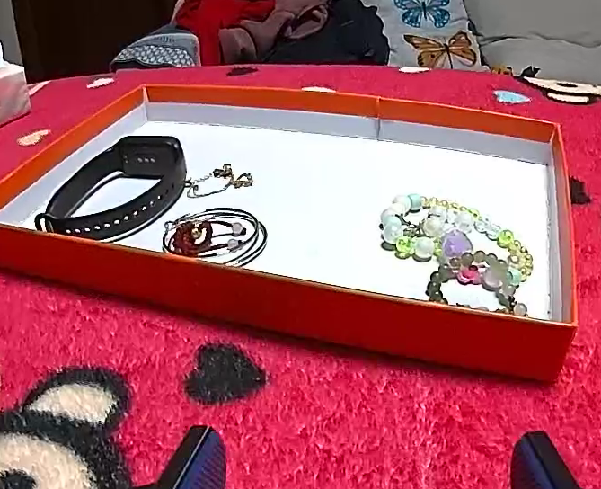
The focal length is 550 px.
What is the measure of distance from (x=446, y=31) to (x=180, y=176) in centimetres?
157.5

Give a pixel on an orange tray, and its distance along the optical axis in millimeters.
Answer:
(274, 297), 208 millimeters

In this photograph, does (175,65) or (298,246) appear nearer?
(298,246)

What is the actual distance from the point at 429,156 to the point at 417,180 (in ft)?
0.112

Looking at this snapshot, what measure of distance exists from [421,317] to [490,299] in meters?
0.055

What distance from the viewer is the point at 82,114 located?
0.483 metres

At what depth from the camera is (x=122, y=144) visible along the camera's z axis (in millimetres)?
332

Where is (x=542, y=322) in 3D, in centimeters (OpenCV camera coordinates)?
(8.1, 2.6, 17.3)

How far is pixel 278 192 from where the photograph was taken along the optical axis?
312 mm

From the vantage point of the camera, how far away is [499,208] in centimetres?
28.7

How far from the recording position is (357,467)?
166 millimetres

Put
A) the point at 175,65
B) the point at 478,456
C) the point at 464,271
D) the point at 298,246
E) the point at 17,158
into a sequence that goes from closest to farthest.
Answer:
the point at 478,456, the point at 464,271, the point at 298,246, the point at 17,158, the point at 175,65

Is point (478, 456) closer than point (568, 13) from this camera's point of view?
Yes

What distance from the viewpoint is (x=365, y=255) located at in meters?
0.259

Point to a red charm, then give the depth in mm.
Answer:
[213, 235], 281 mm

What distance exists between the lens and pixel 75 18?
236.7cm

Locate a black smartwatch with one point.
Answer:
(117, 200)

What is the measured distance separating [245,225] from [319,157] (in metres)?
0.083

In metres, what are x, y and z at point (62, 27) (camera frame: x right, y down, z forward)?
(-1.202, -1.085, 2.423)

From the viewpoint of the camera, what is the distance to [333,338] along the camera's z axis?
0.211 m
